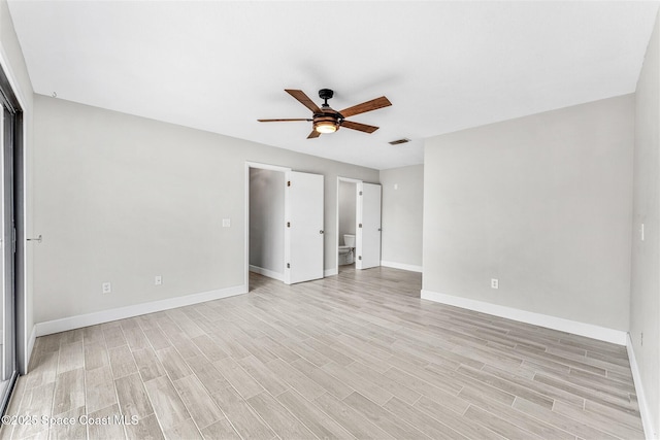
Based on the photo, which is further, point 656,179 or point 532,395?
point 532,395

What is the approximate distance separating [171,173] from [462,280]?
13.5ft

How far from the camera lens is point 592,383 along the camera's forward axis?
2041mm

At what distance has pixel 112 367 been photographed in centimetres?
222

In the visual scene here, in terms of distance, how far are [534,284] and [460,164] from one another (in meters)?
1.73

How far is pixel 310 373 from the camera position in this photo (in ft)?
7.09

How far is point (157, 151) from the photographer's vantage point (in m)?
3.48

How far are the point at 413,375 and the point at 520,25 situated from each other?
2.51 meters

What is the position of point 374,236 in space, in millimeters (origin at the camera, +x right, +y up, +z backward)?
(1082, -398, -6645)

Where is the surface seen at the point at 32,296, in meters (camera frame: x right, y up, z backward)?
(-2.90, -0.74, -2.68)

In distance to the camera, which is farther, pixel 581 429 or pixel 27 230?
pixel 27 230

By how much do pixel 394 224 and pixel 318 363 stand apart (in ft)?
15.4

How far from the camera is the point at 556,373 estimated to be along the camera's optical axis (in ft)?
7.14

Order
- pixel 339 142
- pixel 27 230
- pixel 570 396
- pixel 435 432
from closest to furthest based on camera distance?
pixel 435 432, pixel 570 396, pixel 27 230, pixel 339 142

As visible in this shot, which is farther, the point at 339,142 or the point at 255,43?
the point at 339,142

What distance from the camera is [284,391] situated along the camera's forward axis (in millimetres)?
1942

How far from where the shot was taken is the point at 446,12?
5.26 ft

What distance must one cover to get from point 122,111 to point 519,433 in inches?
181

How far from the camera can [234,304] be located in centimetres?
381

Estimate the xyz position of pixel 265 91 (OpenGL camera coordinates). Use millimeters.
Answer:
(-610, 1220, -2607)

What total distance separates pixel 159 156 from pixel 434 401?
12.7 feet

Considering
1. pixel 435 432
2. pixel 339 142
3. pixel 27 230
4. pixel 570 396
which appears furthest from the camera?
pixel 339 142

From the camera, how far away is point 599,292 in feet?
9.12
